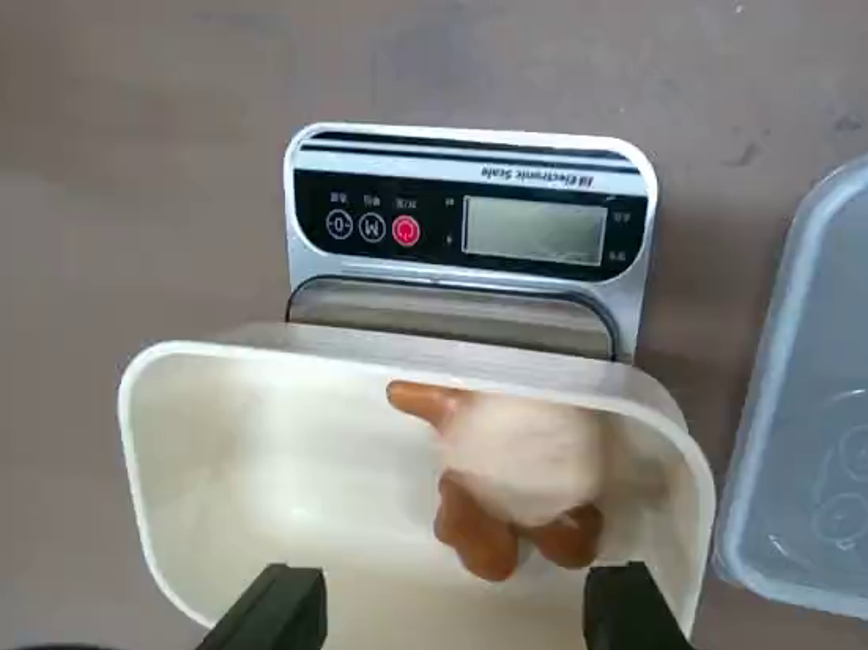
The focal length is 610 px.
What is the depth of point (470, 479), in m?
0.229
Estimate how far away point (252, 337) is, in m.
0.208
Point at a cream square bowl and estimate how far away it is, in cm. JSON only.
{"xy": [192, 474], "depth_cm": 23.7}
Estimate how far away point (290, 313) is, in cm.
25.9
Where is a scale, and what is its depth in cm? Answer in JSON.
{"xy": [470, 230], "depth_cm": 23.6}
